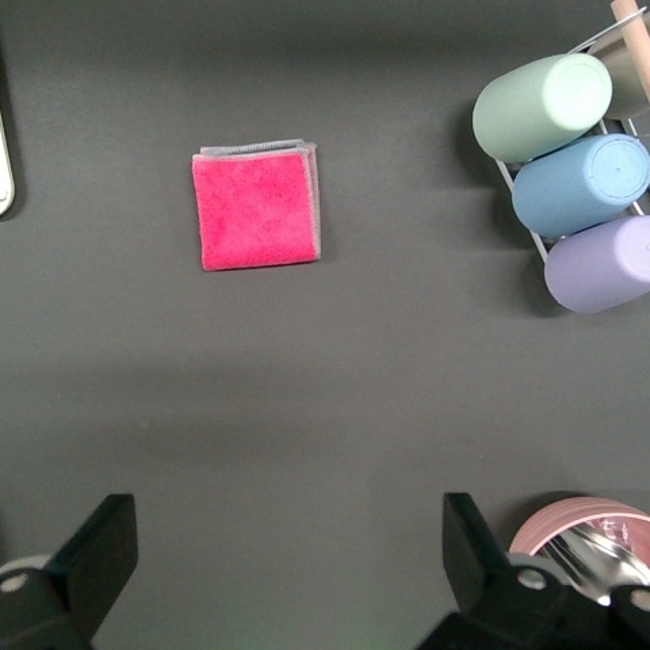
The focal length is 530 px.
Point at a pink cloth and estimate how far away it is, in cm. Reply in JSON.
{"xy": [256, 207], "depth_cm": 52.6}
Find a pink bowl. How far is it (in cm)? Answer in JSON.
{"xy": [615, 542], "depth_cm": 55.3}
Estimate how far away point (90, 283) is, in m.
0.563
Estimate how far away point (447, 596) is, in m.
0.624
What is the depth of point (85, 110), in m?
0.528
